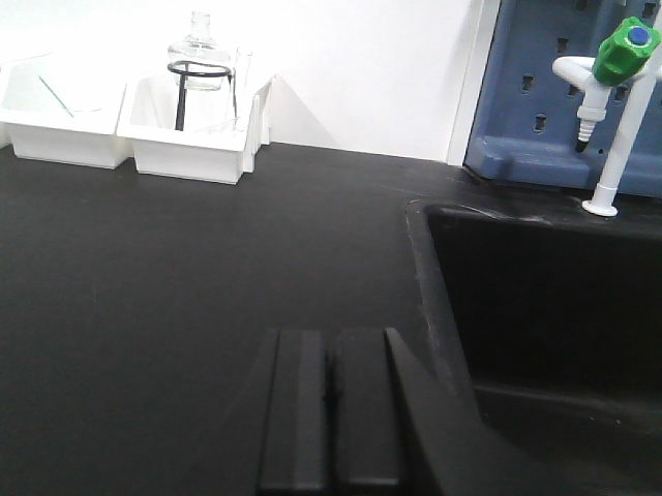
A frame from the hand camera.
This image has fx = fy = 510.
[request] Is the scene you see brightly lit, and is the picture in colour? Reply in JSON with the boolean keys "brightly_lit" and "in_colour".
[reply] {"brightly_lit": true, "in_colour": true}
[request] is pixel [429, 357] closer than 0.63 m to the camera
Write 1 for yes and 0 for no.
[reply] 1
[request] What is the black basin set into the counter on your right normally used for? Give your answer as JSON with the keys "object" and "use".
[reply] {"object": "sink", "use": "washing things and draining away water"}
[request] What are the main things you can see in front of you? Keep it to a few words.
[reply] Black countertop, sink, tap, white trays, glassware, blue pegboard
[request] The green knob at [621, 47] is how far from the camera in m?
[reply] Close to 0.422 m.
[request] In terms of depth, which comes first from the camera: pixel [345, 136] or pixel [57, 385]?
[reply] Pixel [57, 385] is closer.
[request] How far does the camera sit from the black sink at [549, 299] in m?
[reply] Close to 0.669 m.
